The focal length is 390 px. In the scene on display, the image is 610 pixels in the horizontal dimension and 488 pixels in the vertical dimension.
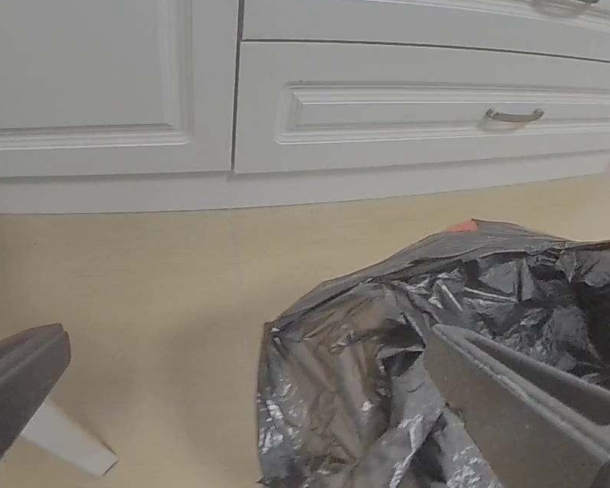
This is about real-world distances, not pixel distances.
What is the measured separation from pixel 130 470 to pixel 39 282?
249mm

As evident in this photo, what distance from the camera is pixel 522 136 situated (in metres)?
0.571

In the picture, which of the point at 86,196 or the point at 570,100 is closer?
the point at 86,196

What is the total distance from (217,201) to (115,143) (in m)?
0.165

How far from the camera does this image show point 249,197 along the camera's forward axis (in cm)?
53.6

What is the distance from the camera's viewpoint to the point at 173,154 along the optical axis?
0.439 m

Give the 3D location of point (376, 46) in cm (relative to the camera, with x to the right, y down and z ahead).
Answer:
(8.2, -20.6, 38.5)

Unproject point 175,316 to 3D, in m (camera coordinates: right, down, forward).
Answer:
(-0.146, 0.087, 0.446)

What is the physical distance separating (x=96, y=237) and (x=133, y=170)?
11.3 centimetres

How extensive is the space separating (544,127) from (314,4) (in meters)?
0.447

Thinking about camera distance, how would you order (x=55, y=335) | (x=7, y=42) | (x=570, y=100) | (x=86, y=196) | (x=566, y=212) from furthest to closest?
(x=566, y=212)
(x=570, y=100)
(x=86, y=196)
(x=7, y=42)
(x=55, y=335)

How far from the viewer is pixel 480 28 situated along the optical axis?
0.393 meters

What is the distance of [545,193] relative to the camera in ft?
2.252

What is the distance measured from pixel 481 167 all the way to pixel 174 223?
47.8cm

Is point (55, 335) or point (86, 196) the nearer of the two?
point (55, 335)

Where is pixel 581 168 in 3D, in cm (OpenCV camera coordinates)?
(55.7, -11.9, 70.8)

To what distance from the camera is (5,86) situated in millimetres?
312

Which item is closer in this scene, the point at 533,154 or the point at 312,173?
the point at 312,173

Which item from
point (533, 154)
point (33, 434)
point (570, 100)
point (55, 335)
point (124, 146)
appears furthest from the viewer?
point (533, 154)

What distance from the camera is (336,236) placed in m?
0.558

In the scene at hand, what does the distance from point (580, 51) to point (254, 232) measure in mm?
527

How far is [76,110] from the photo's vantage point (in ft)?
1.175

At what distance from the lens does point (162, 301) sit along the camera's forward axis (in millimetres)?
455
